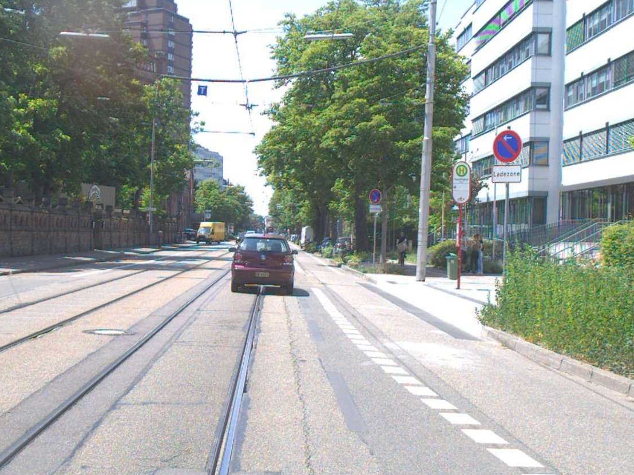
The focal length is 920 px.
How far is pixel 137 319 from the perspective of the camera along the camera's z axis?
1553cm

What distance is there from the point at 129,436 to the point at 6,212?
34018 millimetres

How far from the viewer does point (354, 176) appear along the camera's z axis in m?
41.5

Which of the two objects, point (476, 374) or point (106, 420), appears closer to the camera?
point (106, 420)

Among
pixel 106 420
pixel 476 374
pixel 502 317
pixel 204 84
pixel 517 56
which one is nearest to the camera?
pixel 106 420

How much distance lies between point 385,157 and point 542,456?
1327 inches

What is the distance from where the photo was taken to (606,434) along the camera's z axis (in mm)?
7699

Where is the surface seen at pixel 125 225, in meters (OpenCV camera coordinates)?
(-14.60, -0.88, 69.87)

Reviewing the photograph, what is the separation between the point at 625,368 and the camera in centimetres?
1097

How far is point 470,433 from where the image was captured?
7396mm

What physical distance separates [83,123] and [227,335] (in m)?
53.0

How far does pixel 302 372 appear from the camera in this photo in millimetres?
10169

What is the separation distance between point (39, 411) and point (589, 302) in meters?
8.28

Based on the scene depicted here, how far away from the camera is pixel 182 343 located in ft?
40.8

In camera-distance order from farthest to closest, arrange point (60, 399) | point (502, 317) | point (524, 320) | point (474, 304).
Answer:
point (474, 304), point (502, 317), point (524, 320), point (60, 399)

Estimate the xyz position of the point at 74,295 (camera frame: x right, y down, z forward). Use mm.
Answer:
(-5491, 1259, 20670)

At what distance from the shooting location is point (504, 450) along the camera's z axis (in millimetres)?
6835

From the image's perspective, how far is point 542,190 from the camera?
5513cm

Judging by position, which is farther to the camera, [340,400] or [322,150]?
[322,150]

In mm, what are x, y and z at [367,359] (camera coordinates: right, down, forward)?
(619, 1441, 11550)

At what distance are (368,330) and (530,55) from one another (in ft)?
142

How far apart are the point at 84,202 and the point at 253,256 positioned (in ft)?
121

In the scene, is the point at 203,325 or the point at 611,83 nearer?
the point at 203,325
